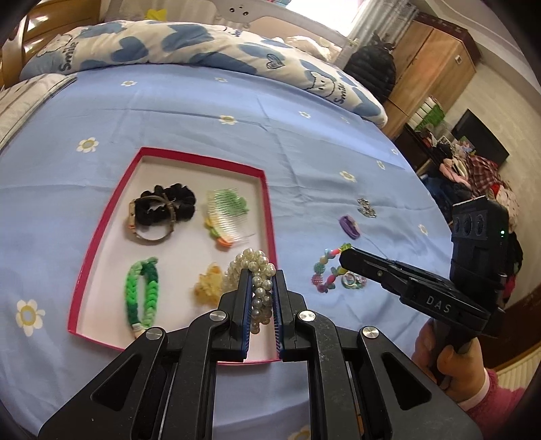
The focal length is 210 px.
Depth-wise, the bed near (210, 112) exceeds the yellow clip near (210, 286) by 25 centimetres.
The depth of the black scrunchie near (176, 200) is 26 centimetres.
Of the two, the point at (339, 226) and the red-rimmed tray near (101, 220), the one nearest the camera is the red-rimmed tray near (101, 220).
